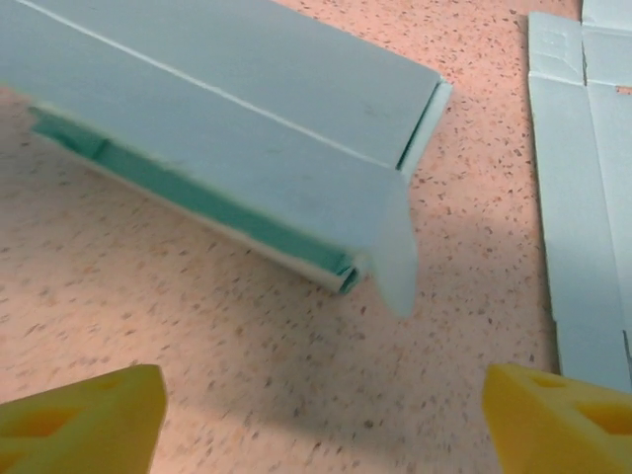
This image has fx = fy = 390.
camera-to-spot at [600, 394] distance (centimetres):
7.3
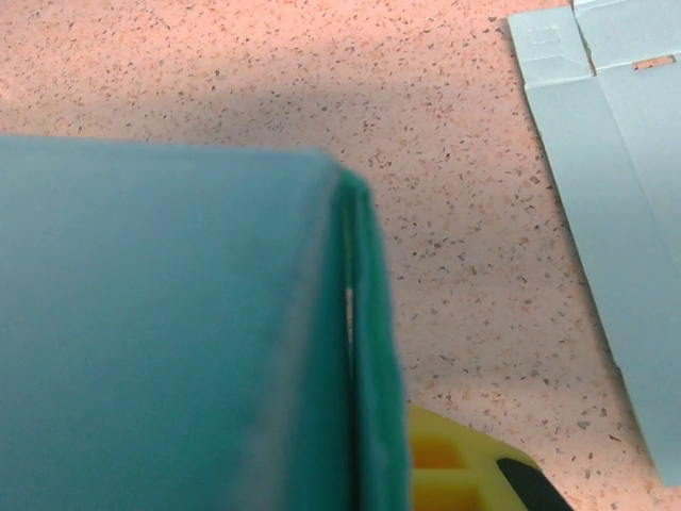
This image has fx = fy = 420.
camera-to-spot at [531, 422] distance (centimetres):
17.5
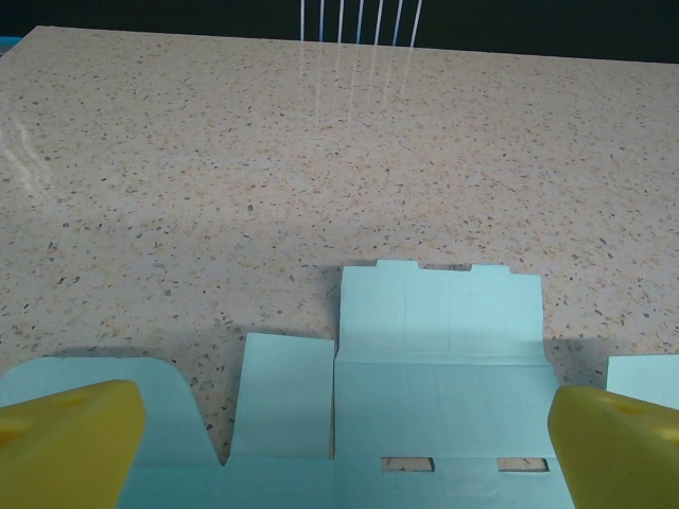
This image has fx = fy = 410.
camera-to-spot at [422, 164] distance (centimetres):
28.3
